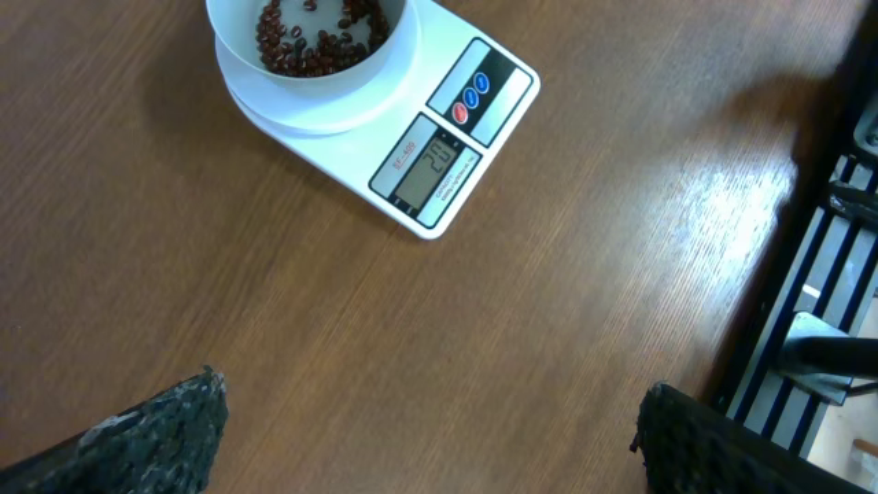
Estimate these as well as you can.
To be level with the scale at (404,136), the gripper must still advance 24.9 cm.
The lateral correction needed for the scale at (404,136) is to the left.
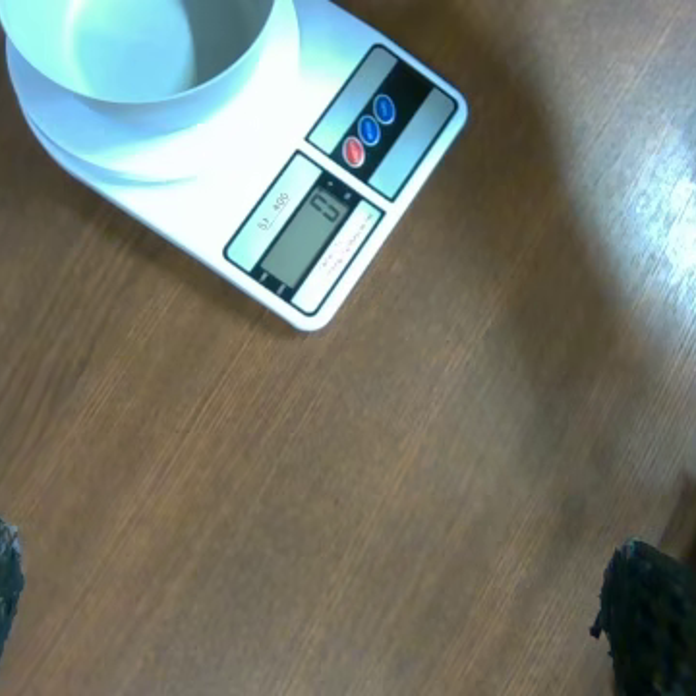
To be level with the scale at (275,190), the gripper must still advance 24.6 cm.
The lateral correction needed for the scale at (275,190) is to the left.
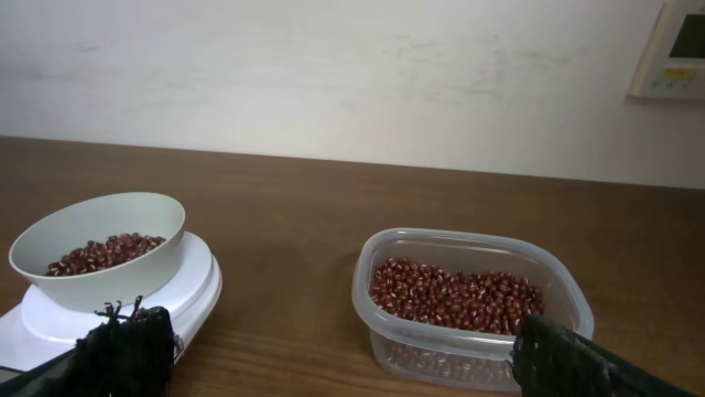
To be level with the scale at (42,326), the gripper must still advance 12.4 cm.
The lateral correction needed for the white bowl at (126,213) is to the left.
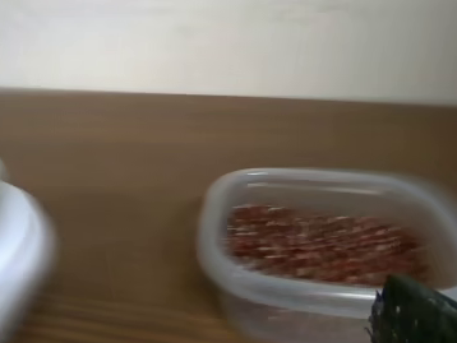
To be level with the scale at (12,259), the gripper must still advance 15.9 cm.
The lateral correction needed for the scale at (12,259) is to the left.
